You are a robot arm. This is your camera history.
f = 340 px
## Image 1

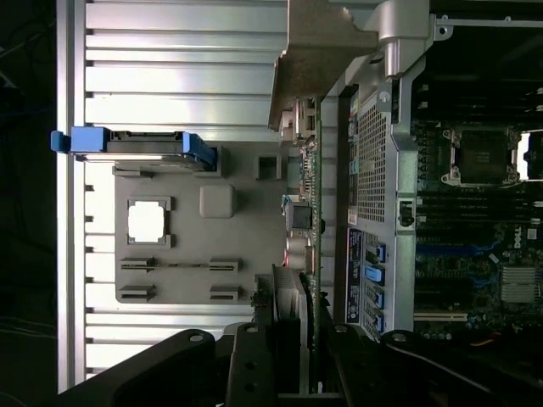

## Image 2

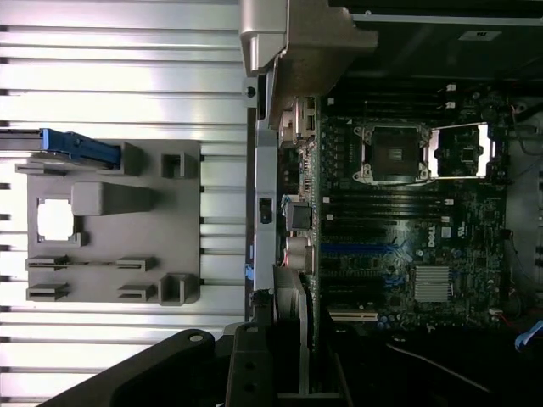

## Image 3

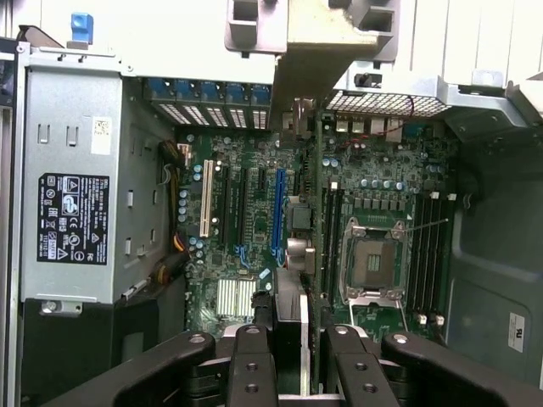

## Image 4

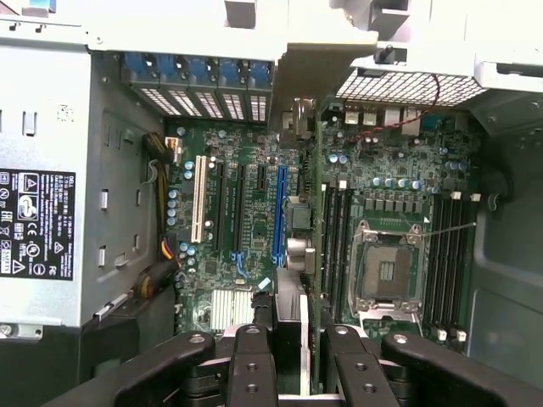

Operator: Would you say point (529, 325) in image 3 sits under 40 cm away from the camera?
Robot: Yep.
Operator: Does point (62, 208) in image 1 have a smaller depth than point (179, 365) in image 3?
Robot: Nope.
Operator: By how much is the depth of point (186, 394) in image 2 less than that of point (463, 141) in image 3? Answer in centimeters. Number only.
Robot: 23.9
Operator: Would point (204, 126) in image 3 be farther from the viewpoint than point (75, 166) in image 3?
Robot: Yep.
